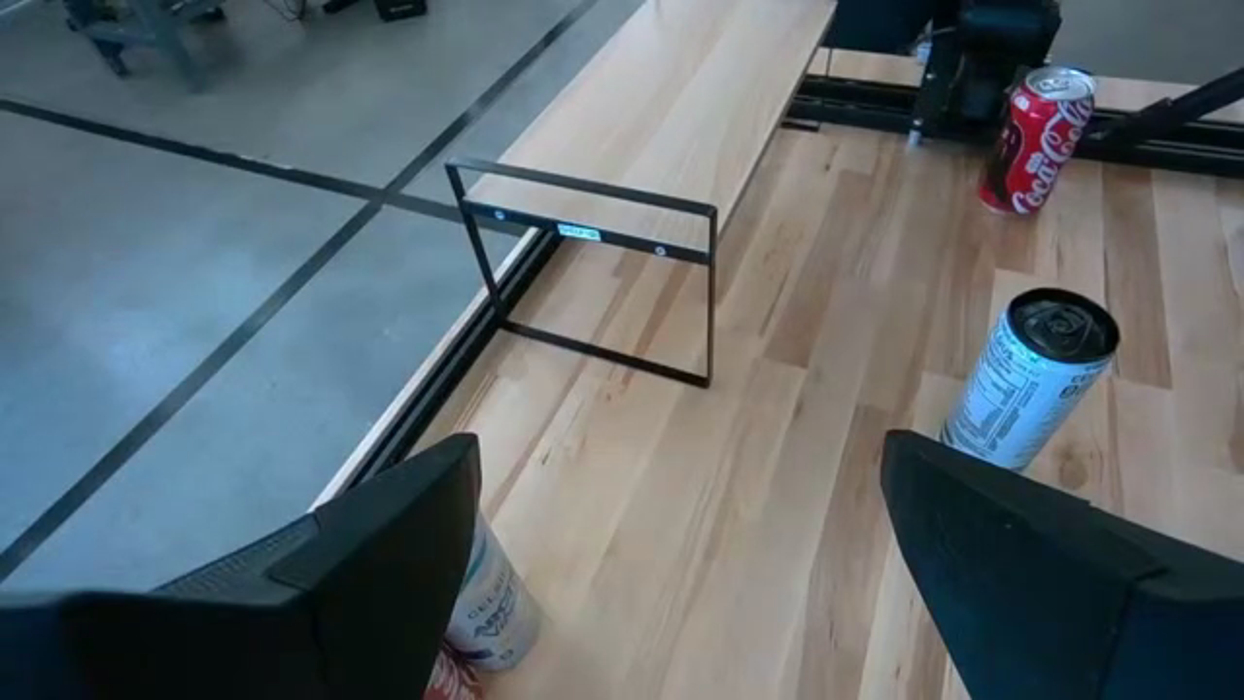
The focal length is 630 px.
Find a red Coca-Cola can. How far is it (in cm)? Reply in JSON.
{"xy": [1052, 98], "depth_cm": 53.4}
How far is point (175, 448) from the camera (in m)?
1.567
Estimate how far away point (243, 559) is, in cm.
6.5
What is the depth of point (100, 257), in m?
2.085
